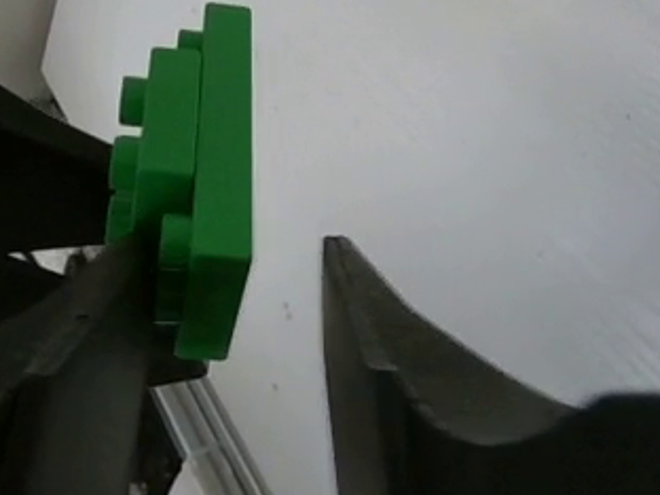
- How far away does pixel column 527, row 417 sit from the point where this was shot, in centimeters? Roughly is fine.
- Somewhere near 7 centimeters.
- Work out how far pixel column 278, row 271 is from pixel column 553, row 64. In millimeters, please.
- Somewhere around 185 millimeters.
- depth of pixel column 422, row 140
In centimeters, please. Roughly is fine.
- Maybe 33 centimeters.
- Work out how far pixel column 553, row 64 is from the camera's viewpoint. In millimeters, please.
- Pixel column 553, row 64 sits about 283 millimeters away.
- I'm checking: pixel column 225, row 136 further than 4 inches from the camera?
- yes
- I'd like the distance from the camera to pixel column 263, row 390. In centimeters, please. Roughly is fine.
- I'd say 43 centimeters.
